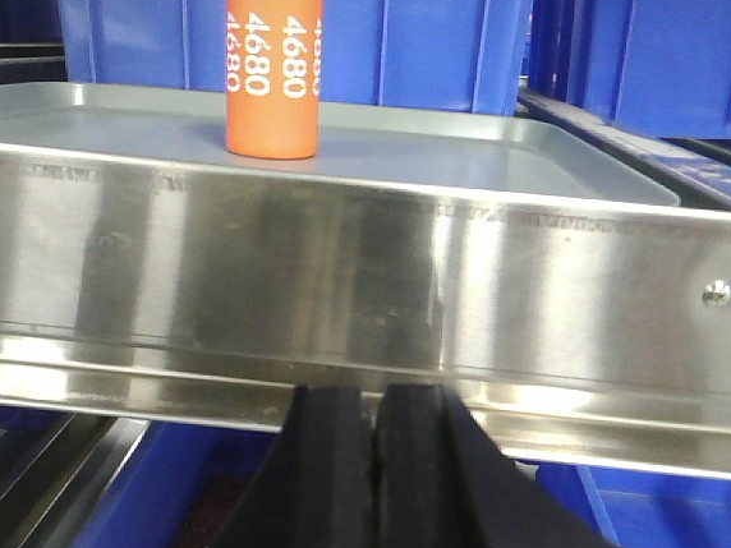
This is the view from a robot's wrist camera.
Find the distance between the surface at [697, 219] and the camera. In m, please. about 0.199 m
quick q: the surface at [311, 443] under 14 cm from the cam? yes
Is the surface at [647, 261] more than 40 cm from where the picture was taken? no
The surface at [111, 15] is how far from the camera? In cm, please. about 44.9 cm
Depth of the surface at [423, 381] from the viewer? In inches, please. about 9.0 in
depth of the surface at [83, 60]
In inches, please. about 18.1 in
